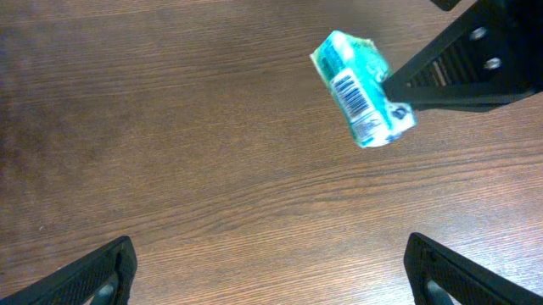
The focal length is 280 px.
<question>How far is the spot at (146, 165) from me, looking through this camera (cm)?</question>
<answer>29.6 centimetres</answer>
<question>The spot at (501, 219) — depth (cm)?</question>
<answer>31.3 centimetres</answer>
<question>From this vantage point, how far off is the spot at (181, 114) (cm)?</question>
<answer>31.1 centimetres</answer>
<question>Camera distance of the spot at (145, 202) (cm)?</question>
<answer>28.7 centimetres</answer>
<question>Estimate how far from the lens the spot at (454, 274) is. Answer in cm.</question>
<answer>7.1 centimetres</answer>
